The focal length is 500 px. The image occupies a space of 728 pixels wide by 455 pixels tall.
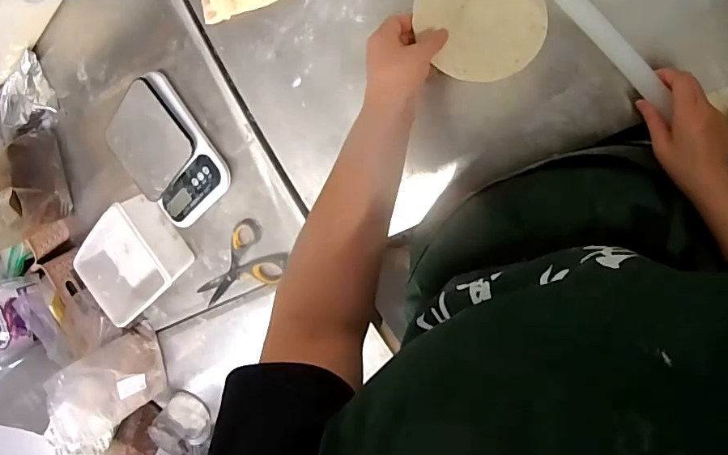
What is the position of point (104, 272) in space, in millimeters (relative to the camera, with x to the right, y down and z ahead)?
(-465, 81, 801)

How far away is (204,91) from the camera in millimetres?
620

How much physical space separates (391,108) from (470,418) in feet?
0.93

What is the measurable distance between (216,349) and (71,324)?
283 millimetres

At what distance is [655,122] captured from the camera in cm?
40.4

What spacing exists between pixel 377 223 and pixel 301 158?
225 mm

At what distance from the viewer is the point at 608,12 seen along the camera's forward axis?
1.386 ft

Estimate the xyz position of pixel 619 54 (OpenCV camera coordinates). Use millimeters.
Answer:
(238, -164, 404)

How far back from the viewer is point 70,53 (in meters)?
0.69

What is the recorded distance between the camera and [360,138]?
41.9 cm

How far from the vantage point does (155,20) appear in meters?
0.60

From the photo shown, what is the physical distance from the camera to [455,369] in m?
0.25

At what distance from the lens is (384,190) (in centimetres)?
42.3

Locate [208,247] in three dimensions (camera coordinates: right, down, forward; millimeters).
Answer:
(-236, 31, 731)

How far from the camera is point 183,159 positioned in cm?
63.4
